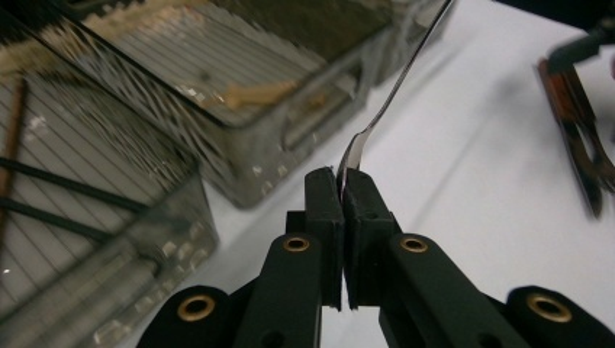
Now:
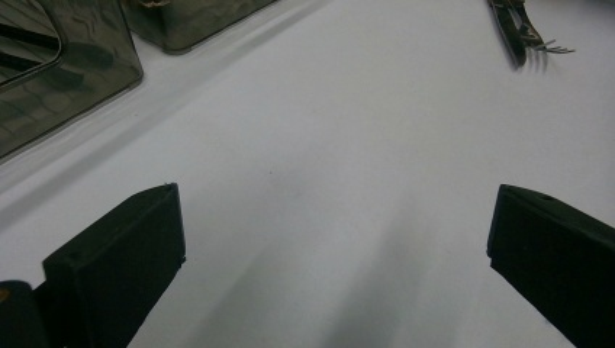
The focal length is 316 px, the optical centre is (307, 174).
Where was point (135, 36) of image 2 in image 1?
[207, 186]
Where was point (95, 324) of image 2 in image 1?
on the gripper
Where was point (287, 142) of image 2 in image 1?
[361, 331]
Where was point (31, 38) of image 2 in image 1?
[119, 201]
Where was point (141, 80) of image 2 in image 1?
[218, 246]
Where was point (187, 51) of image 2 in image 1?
[259, 204]
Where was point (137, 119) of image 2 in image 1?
hidden
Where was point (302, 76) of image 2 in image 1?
hidden
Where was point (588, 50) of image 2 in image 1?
out of view
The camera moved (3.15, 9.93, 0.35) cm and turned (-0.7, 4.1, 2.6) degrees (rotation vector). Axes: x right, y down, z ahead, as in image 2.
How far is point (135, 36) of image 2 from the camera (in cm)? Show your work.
In image 1: (207, 186)
Lens distortion: small
Without the rotation = (207, 186) rotated by (0.7, -4.1, -2.6) degrees = (182, 188)
Shift in y = 188 - 36 = 152 px
Pixels from centre = 188 - 174 = 14 px
Depth = (focal length * move down - pixels from centre * move ahead) / shift = (316 * 9.93 - 14 * 0.35) / 152 = (3137.88 - 4.9) / 152 = 3132.98 / 152 = 20.6 cm
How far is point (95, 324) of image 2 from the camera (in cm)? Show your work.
In image 1: it moves with the camera, so can't triangulate
Depth: about 5.5 cm
